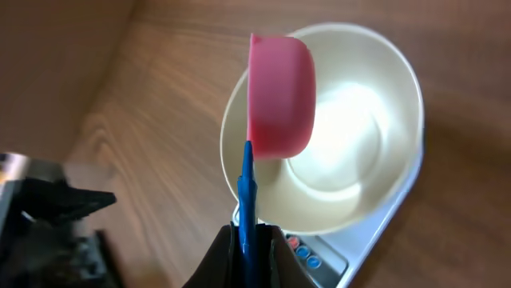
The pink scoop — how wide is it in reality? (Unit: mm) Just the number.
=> 35
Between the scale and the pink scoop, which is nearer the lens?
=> pink scoop
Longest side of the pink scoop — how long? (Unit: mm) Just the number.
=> 62
